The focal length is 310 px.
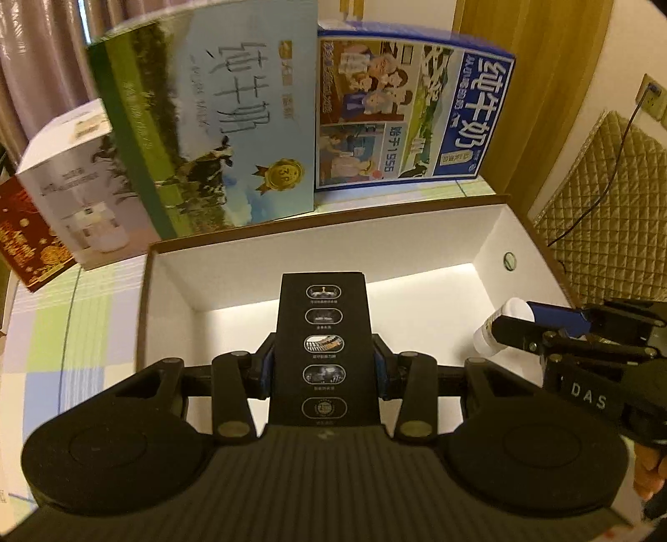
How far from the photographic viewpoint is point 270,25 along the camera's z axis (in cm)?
20.1

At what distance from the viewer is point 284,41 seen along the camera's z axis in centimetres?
21.8

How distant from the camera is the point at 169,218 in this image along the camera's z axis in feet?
1.09

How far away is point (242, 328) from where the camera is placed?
30.9 centimetres

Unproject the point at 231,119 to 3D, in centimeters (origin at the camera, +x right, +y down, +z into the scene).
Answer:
(-8.9, -13.8, 26.5)

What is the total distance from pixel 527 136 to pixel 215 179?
0.69 meters

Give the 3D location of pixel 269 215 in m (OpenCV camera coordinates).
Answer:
(-0.072, -0.063, 0.389)

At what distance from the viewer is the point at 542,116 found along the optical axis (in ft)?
1.76

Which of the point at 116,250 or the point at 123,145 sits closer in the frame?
the point at 123,145

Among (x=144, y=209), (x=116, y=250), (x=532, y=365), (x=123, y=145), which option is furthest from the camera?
(x=116, y=250)

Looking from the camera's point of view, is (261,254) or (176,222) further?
(176,222)

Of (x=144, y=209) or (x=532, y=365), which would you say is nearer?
(x=532, y=365)

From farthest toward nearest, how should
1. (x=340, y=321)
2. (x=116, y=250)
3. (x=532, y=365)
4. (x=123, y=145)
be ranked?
(x=116, y=250) > (x=532, y=365) > (x=123, y=145) > (x=340, y=321)

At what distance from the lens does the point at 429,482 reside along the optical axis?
0.145 ft

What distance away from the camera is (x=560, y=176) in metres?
0.68

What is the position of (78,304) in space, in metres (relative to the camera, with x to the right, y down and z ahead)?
(-0.323, 0.052, 0.310)

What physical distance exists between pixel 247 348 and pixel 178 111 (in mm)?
239

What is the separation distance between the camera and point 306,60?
241 mm

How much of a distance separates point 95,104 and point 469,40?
48.1 centimetres

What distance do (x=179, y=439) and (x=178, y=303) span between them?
24.1 centimetres

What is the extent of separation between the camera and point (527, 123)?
545 millimetres

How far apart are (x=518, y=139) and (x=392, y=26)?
0.47 m

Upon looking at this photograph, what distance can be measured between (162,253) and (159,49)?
17.5cm
